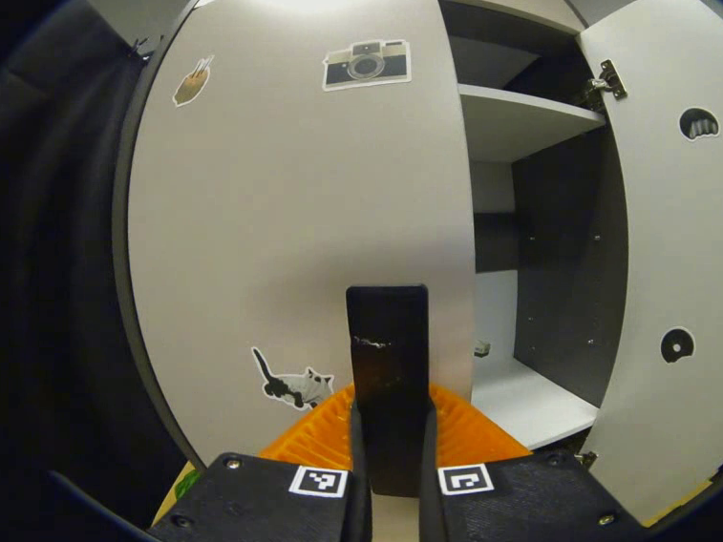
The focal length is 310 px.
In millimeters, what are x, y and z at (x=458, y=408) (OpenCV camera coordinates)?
(39, 67, 112)

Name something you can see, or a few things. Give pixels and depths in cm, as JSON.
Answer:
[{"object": "dark handle", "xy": [388, 354], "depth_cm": 11.2}]

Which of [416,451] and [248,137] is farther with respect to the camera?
[248,137]

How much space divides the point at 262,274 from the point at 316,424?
0.306 feet

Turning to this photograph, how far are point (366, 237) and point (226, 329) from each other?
0.11 m

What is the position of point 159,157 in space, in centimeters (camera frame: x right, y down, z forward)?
(-14.4, -8.5, 16.5)

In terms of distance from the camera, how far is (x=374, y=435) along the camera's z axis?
11.8 cm

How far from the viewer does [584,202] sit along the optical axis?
1.031 ft

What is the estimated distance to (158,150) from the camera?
165 mm

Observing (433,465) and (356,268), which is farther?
(356,268)

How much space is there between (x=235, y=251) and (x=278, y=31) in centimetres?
17.3

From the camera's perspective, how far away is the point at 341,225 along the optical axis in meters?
0.15

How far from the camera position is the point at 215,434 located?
19.9cm

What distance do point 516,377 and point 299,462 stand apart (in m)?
0.51

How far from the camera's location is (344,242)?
150mm

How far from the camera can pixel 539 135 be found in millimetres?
321

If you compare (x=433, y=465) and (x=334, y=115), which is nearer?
(x=433, y=465)

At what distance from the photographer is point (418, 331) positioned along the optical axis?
10.9 cm
